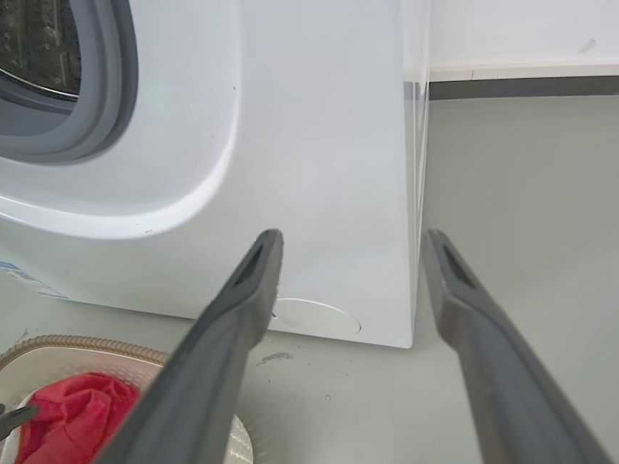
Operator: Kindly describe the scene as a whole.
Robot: A white appliance with a round, grey-rimmed door stands on a smooth grey floor near a pale wall with a dark strip along its base. At the lower left, a pale basket with a tan rim contains a bright red cloth. Two dark grey gripper fingers extend into the view from the bottom edge.
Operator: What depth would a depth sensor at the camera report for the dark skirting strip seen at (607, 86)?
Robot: About 63.4 cm.
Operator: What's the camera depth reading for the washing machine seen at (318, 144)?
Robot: I'd estimate 20.0 cm.
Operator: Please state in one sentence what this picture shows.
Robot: The picture shows the lower front of a white front-loading laundry machine on a grey floor, with a light-coloured basket holding red fabric beside it and two grey gripper fingers in the foreground.
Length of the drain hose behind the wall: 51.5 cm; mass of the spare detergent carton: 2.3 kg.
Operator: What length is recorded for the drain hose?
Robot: The recorded length of the drain hose is 51.5 cm.
